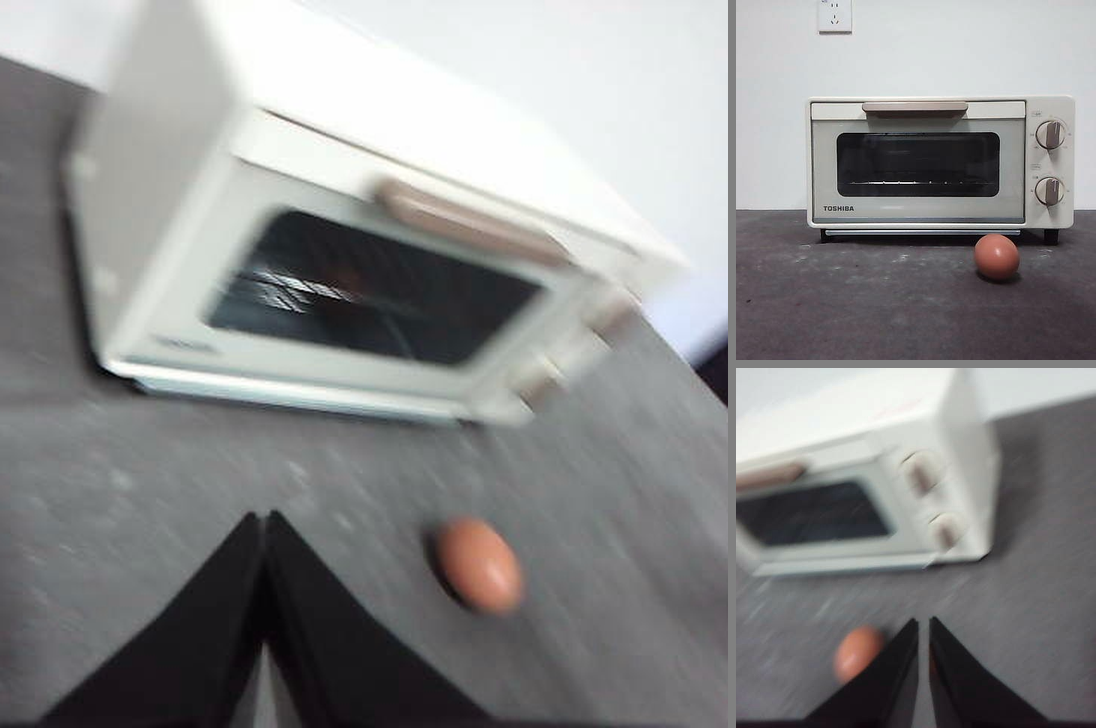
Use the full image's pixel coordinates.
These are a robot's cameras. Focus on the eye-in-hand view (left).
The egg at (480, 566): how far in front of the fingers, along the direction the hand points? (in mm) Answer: About 250 millimeters.
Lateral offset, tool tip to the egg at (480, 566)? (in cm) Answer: Right by 13.1 centimeters.
